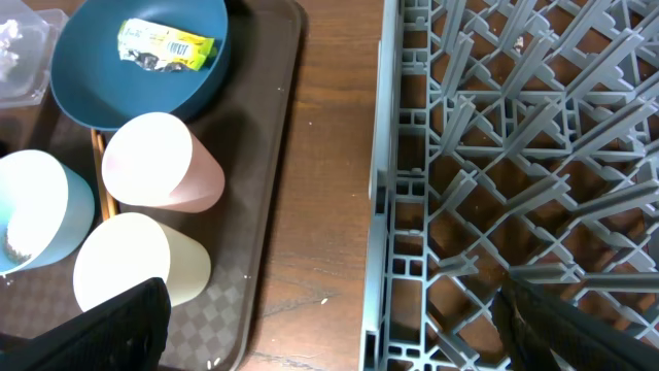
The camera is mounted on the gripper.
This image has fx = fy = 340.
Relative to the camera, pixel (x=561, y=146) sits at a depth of 28.1 cm.
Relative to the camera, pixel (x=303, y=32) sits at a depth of 37.3 cm.
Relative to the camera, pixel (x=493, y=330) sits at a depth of 26.1 cm.
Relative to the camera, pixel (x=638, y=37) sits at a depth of 21.5 cm.
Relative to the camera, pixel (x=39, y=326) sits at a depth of 32.5 cm.
